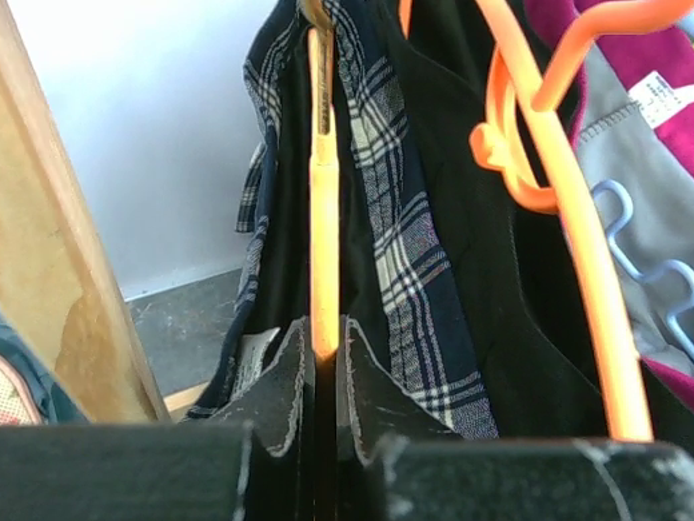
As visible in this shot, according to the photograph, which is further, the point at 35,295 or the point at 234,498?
the point at 35,295

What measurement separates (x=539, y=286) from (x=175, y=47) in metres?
0.327

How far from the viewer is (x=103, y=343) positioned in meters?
0.109

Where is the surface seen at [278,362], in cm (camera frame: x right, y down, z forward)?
(-1.4, 2.1, 10.9)

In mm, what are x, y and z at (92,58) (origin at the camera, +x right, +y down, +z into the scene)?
(-179, -142, 361)

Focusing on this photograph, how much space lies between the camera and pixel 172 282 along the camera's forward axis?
0.632m

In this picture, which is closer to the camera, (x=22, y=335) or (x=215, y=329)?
(x=22, y=335)

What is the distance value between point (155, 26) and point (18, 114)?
1.136 feet

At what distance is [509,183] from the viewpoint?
167 millimetres

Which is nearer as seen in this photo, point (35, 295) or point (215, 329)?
point (35, 295)

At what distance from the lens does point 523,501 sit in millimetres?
31

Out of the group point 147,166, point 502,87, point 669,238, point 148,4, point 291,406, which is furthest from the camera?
point 147,166

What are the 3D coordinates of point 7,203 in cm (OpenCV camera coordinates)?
(-4.6, -0.8, 7.0)

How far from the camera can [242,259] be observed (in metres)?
0.664

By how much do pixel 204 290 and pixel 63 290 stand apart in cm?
56.2

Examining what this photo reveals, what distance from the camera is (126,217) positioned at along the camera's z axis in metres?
0.510

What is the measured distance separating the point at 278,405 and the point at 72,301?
43mm

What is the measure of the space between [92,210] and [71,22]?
0.191m

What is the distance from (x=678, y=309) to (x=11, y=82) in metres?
0.277

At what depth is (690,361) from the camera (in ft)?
0.815

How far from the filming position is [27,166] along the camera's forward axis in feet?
0.225

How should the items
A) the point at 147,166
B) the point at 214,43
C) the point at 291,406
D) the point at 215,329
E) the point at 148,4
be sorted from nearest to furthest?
the point at 291,406 < the point at 148,4 < the point at 214,43 < the point at 147,166 < the point at 215,329

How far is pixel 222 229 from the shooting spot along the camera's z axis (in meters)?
0.597
